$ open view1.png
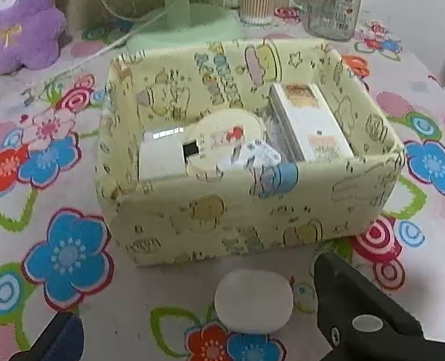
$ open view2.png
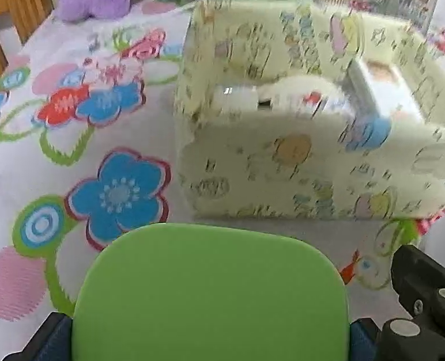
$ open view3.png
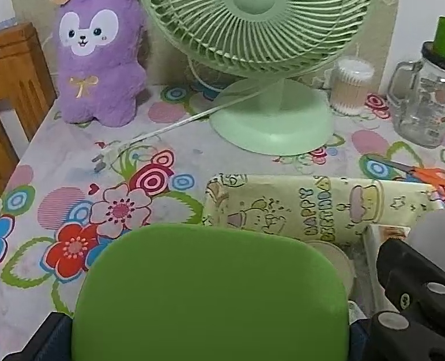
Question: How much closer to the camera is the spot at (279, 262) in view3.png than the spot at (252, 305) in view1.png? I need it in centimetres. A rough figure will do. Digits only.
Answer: 12

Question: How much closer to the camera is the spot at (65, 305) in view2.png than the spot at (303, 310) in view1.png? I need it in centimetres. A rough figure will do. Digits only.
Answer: 3

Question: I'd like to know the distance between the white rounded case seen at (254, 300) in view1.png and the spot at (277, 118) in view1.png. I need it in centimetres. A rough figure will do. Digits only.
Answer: 16

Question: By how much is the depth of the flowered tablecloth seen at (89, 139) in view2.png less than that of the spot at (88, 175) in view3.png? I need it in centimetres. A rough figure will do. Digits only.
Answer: 11

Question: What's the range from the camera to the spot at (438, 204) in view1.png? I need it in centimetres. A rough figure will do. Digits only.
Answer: 30

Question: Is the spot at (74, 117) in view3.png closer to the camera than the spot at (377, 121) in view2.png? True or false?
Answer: False

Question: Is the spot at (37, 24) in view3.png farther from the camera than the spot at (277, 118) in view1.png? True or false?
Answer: True

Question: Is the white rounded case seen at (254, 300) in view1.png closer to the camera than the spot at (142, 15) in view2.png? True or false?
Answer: True

